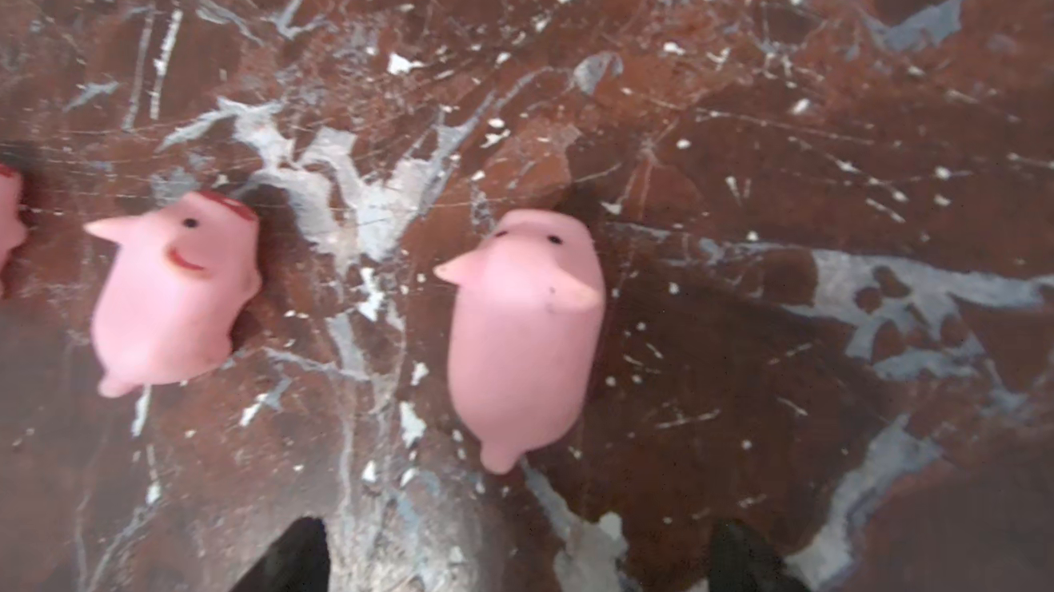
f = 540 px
Q1. Not the length, the width: how wide is the pigs in centimetres?
A1. My estimate is 3.0 cm.

Q2. How much distance separates the camera from the pigs in centimetres?
A2. Its depth is about 10.3 cm.

